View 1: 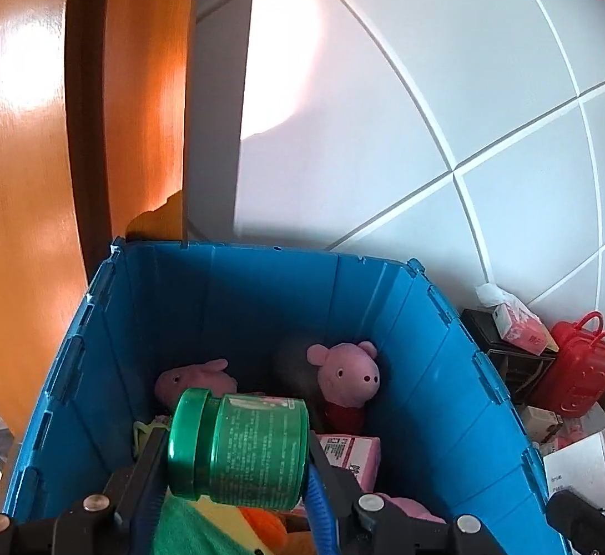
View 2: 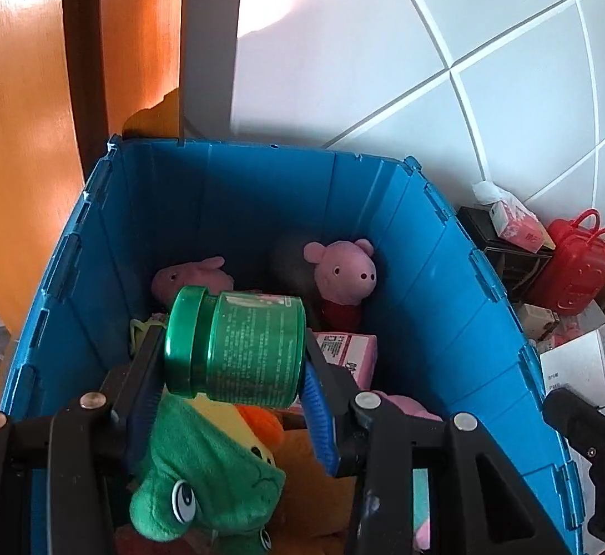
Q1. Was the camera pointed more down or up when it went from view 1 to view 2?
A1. Down.

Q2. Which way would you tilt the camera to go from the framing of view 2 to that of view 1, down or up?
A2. Up.

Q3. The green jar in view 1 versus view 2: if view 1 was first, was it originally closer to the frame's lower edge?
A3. Yes.

